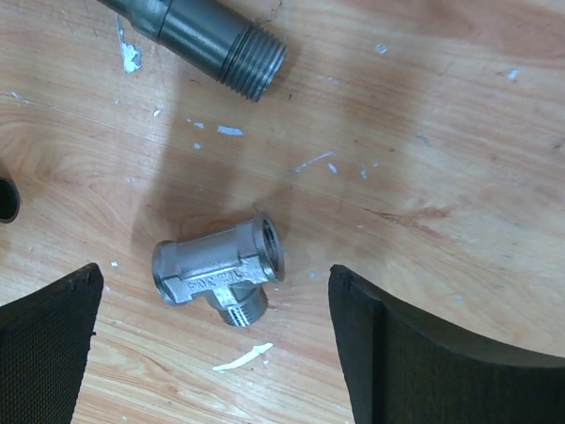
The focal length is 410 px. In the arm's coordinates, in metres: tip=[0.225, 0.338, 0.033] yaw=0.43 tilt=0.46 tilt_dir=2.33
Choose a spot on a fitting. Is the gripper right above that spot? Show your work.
Fitting: at (217, 267)
Where the gripper would land: (216, 276)
Gap right in the image ≈ 0.002 m
Gap up in the image ≈ 0.008 m
Image right, in the arm's axes = (cos(yaw), sin(yaw)) = (cos(0.43), sin(0.43)) = (0.909, 0.417)
Image up, in the arm's axes = (-sin(yaw), cos(yaw)) = (-0.417, 0.909)
Move = gap right · image right + gap up · image up = 0.002 · (0.909, 0.417) + 0.008 · (-0.417, 0.909) = (-0.002, 0.008) m
New position = tip + move = (0.225, 0.338) + (-0.002, 0.008) = (0.223, 0.346) m
Length of the move = √((-0.002)² + 0.008²) = 0.008 m
Lined up (within 0.02 m)? 0.008 < 0.02, so yes
